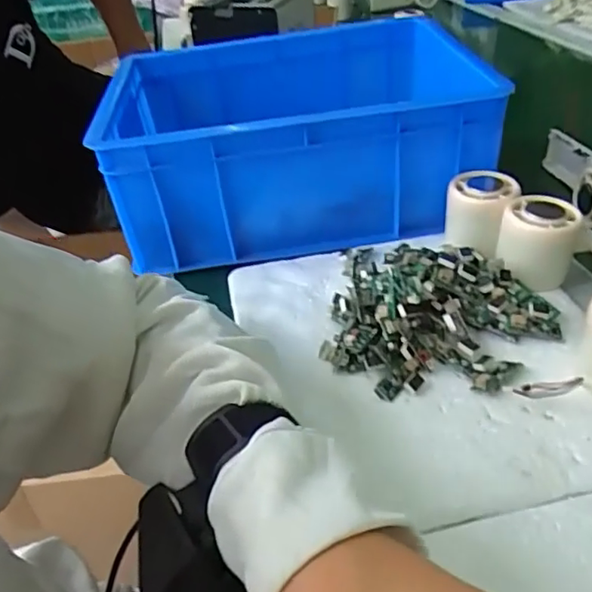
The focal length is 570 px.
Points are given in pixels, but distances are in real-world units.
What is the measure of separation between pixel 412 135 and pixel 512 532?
0.307 metres

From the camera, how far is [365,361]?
37.4 centimetres

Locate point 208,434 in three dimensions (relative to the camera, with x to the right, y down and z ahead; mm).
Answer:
(-39, 61, 252)

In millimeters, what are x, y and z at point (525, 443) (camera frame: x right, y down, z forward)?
(131, 84, 320)

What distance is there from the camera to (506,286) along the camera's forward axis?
416mm

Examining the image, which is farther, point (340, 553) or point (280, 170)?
point (280, 170)

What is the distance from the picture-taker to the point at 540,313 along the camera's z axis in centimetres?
38.7

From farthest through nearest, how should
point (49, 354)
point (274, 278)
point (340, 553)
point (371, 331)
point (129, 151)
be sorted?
point (274, 278) → point (129, 151) → point (371, 331) → point (49, 354) → point (340, 553)

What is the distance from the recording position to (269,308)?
459 millimetres

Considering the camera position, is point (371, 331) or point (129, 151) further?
point (129, 151)

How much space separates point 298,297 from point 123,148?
6.84 inches

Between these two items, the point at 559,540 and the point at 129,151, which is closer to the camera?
the point at 559,540

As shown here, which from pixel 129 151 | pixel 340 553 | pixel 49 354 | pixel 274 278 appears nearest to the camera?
pixel 340 553

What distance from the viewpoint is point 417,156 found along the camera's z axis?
48.3 cm

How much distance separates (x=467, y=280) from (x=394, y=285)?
5.3 centimetres

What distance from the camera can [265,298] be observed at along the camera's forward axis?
0.470 m

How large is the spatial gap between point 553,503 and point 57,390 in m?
0.257

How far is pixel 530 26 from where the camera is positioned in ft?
4.039

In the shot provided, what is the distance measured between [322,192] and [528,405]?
0.824ft

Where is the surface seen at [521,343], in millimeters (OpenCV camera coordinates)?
(156, 33, 391)

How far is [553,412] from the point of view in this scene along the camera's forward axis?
0.336 metres

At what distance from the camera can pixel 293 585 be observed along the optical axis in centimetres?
17.8

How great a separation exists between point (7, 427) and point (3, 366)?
31mm
